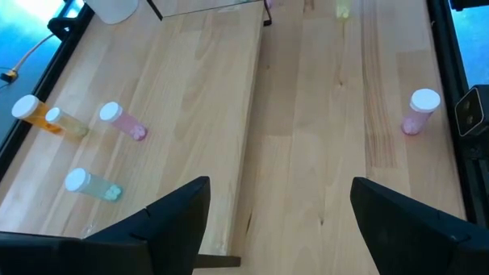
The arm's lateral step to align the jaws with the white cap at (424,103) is 6.5 inches to the right.
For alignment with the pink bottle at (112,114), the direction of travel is left.
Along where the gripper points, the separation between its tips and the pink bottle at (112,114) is 8.5 inches.
